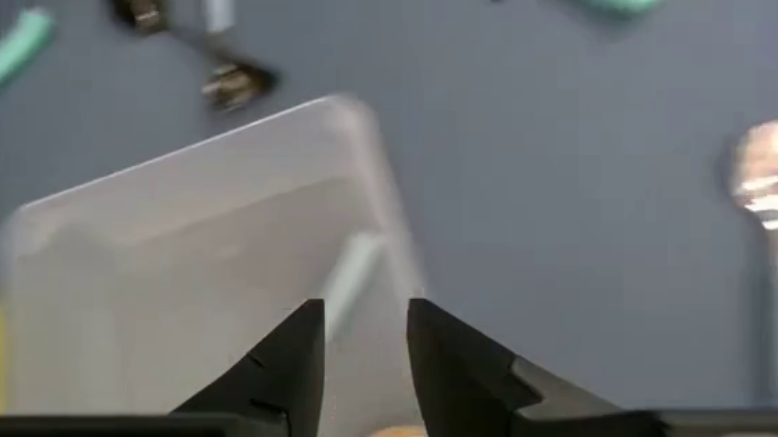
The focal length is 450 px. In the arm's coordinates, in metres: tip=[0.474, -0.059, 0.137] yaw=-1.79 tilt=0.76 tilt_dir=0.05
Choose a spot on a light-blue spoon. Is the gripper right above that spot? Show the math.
Light-blue spoon: at (350, 270)
Going straight down, the gripper lands at: (418, 374)
Gap right in the image ≈ -0.033 m
Gap up in the image ≈ 0.054 m
Image right, in the arm's axes = (cos(yaw), sin(yaw)) = (cos(-1.79), sin(-1.79)) = (-0.217, -0.976)
Image up, in the arm's axes = (-sin(yaw), cos(yaw)) = (0.976, -0.217)
Move = gap right * image right + gap up * image up = -0.033 * (-0.217, -0.976) + 0.054 * (0.976, -0.217) = (0.060, 0.020) m
Goal = tip + move = (0.474, -0.059) + (0.060, 0.020) = (0.534, -0.039) m
Length of the move = sqrt(0.060^2 + 0.020^2) = 0.063 m
Lined up (within 0.02 m)? 0.063 >= 0.02, so no
